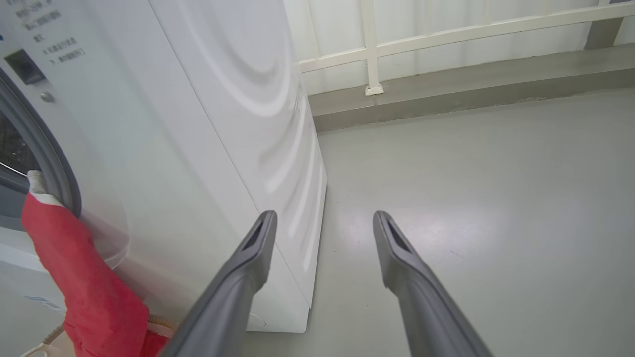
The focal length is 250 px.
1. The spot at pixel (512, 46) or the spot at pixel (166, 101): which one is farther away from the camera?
spot at pixel (512, 46)
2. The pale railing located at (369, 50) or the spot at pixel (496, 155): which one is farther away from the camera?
pale railing located at (369, 50)
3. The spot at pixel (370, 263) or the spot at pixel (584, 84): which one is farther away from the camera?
spot at pixel (584, 84)
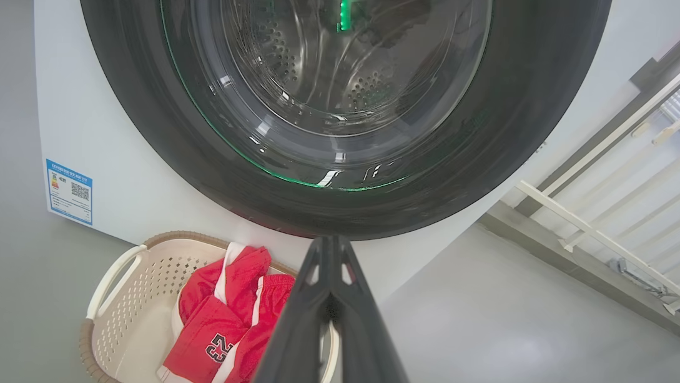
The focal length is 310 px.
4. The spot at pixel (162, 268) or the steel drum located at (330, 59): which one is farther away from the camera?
spot at pixel (162, 268)
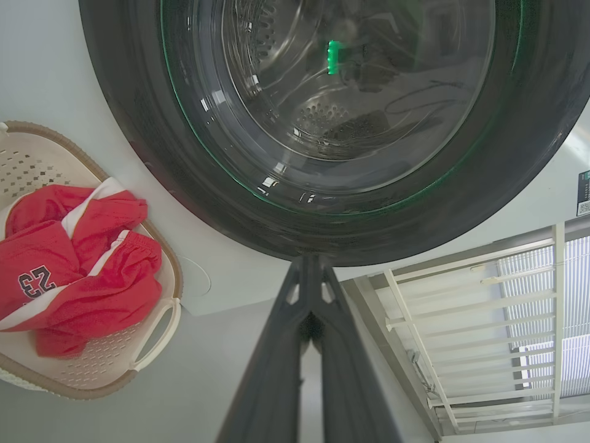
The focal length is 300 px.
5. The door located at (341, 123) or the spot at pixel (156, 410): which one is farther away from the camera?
spot at pixel (156, 410)
